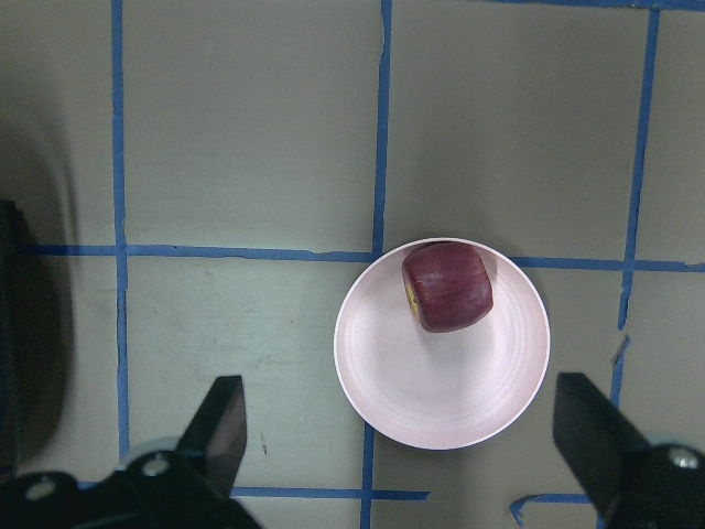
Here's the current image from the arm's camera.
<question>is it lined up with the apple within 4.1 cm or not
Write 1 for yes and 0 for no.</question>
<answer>0</answer>
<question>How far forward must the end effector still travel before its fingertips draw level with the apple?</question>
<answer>about 25.8 cm</answer>
